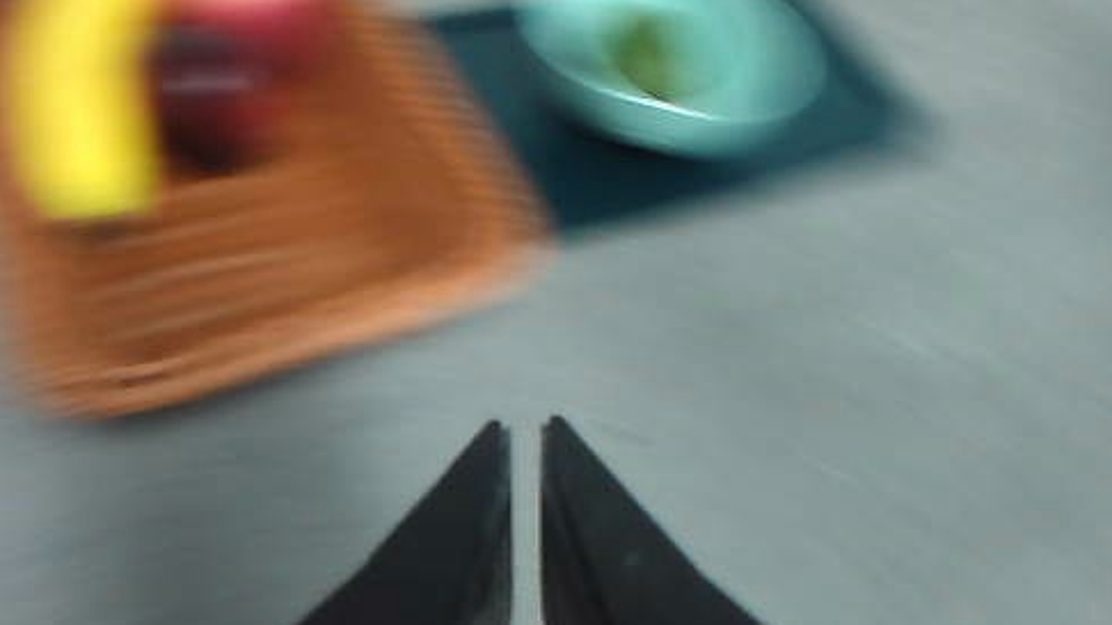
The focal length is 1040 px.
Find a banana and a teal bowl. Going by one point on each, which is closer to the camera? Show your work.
Banana: pixel (81, 136), depth ~ 43.0 cm
Teal bowl: pixel (747, 62), depth ~ 53.9 cm
Comparison: 43.0 < 53.9
Closer to the camera: banana
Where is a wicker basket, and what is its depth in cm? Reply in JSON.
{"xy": [390, 211], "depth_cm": 46.9}
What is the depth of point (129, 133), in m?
0.447
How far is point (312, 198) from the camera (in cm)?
47.6
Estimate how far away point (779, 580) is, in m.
0.398
